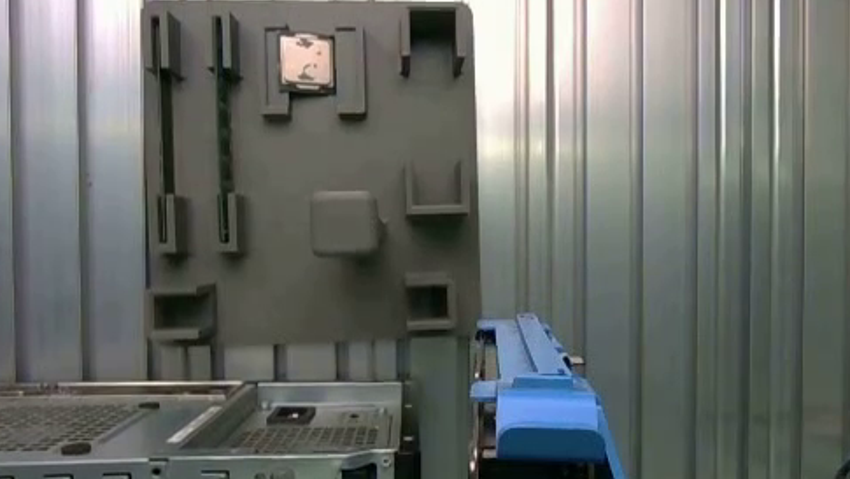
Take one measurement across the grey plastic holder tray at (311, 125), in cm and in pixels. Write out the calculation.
True span ≈ 21.7 cm
Edge pixels: (307, 3), (314, 341)
Span in the image = √((314 - 307)² + (341 - 3)²) = 338 px
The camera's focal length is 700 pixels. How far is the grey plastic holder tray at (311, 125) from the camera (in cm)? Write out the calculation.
Distance = focal length · true span / span in the image = 700 · 21.7 / 338 = 44.9 cm
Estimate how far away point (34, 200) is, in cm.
43.1
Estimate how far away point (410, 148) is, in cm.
44.9
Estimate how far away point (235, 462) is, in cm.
28.0
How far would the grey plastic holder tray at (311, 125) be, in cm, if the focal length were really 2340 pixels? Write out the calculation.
Distance = focal length · true span / span in the image = 2340 · 21.7 / 338 = 150.2 cm
